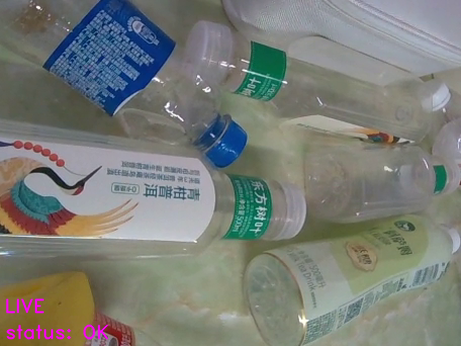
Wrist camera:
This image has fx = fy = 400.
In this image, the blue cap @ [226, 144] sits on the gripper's left.
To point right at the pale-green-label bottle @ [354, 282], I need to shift 4 centimeters to the right and 14 centimeters down.
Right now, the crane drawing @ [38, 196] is 12 centimeters from the gripper tips.
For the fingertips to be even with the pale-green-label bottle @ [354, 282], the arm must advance 12 centimeters.
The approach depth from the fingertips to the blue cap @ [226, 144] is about 14 centimeters.
